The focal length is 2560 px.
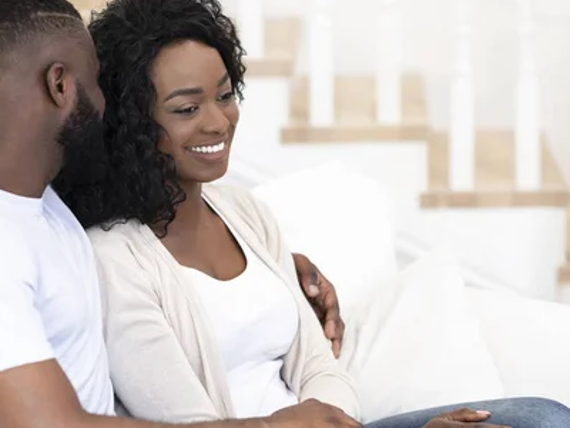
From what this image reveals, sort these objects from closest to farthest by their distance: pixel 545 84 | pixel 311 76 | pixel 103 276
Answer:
pixel 103 276, pixel 311 76, pixel 545 84

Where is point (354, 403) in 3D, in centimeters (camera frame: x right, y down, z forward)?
(10, 26, 359)

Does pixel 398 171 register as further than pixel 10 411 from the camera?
Yes

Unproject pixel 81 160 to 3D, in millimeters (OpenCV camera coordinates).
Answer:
(-240, -63, 3029)

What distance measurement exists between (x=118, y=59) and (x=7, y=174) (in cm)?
59

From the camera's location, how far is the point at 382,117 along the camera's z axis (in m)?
5.93

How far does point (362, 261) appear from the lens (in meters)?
4.41

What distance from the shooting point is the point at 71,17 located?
299 cm

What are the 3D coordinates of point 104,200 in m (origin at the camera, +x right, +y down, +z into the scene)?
(-0.24, -0.02, 3.38)

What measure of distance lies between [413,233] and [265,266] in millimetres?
2294

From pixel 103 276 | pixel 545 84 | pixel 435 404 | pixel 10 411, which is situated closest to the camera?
pixel 10 411

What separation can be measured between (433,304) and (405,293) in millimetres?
63

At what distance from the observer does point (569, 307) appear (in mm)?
4223

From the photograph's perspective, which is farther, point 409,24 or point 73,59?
point 409,24

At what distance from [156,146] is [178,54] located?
13 centimetres

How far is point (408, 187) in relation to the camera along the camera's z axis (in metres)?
5.92

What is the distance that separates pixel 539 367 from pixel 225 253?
0.68 meters

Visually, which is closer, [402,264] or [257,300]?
[257,300]

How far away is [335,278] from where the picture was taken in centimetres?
437

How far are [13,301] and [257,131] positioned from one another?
10.7 ft

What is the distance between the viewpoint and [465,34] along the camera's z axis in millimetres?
5931

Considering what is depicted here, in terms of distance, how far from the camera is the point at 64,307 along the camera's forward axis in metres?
2.86

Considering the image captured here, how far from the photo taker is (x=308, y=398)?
3445mm
